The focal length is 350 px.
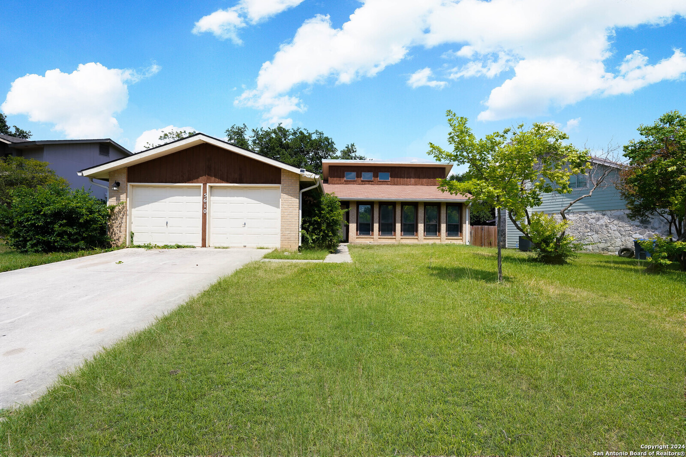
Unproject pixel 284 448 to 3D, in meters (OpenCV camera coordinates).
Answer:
(-0.39, 1.44, 2.30)

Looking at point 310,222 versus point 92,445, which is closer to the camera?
point 92,445

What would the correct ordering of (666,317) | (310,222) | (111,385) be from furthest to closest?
(310,222) > (666,317) > (111,385)

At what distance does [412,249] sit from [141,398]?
13.6 m

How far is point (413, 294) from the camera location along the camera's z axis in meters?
6.33

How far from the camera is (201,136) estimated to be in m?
12.6

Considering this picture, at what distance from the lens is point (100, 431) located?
2469 mm

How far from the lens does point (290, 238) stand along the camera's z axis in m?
12.7

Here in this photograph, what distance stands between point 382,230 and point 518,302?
15.1 metres

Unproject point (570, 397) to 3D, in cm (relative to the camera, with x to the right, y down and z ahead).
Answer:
(191, 142, 295)

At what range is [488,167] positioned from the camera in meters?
7.96

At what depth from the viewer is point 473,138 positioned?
7.96 meters

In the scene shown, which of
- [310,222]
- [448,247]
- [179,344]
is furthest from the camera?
[448,247]

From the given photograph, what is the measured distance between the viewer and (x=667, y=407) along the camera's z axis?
283 cm

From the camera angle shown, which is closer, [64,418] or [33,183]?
[64,418]

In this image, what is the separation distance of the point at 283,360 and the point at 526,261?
35.9 feet

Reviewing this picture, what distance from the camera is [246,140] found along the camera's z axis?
4144cm

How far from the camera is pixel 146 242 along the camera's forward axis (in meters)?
13.1

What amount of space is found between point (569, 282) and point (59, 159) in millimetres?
27296

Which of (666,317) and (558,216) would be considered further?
(558,216)

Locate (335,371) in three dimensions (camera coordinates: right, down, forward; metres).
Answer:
(-0.07, 1.34, 3.29)

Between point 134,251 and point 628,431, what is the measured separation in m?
12.9

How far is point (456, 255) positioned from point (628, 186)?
8774mm
